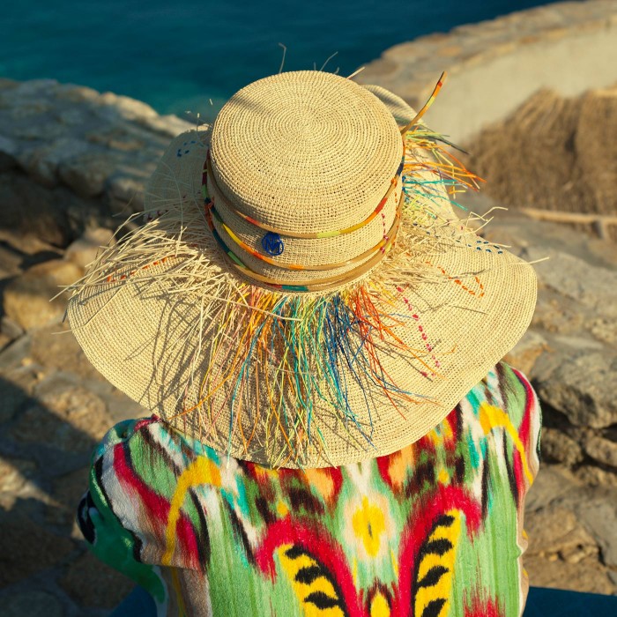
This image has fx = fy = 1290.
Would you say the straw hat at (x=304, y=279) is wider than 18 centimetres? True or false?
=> True
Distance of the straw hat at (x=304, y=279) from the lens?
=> Roughly 117.2 centimetres
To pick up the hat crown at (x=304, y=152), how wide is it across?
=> Roughly 16.8 centimetres
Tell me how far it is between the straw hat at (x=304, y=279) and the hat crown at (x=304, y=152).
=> Roughly 12.0 centimetres
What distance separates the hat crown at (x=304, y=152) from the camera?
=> Roughly 112.5 centimetres
